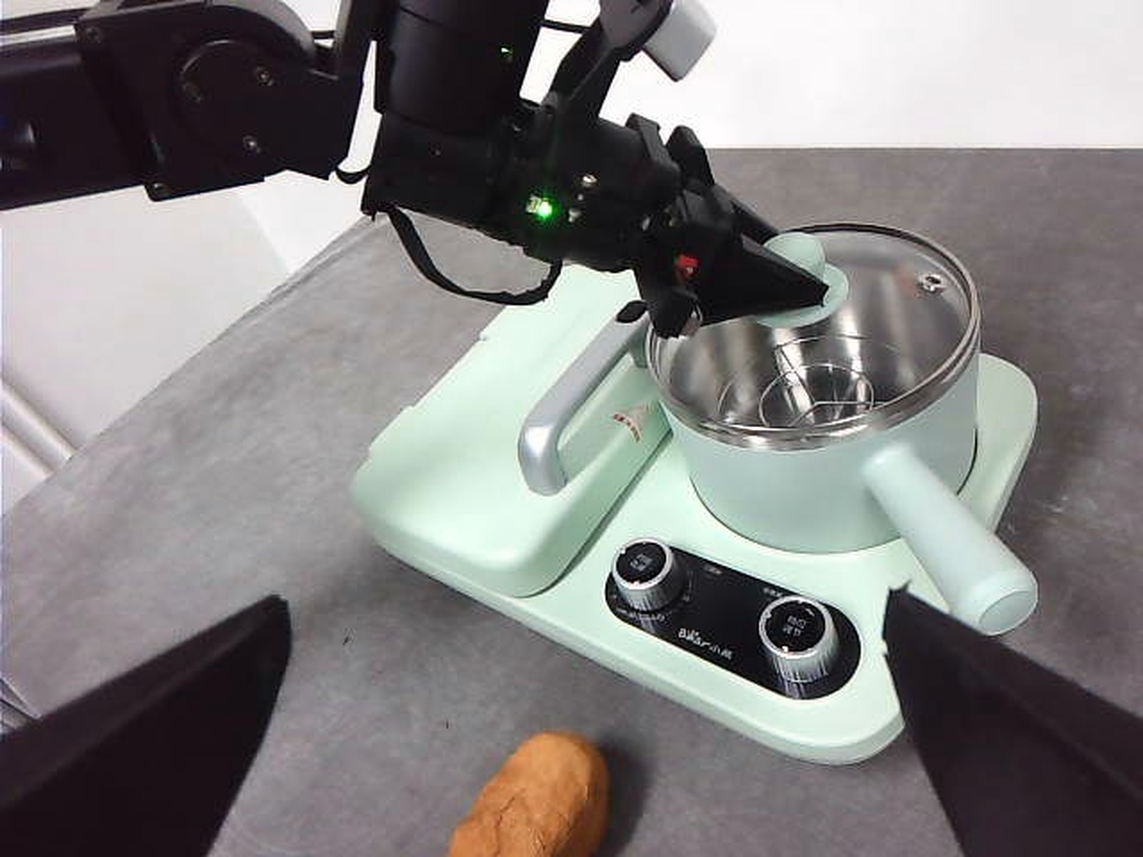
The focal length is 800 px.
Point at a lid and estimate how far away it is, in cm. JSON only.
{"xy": [752, 382], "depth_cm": 42.0}
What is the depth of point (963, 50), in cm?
66.4
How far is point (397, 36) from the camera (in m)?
0.285
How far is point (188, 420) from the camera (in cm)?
80.9
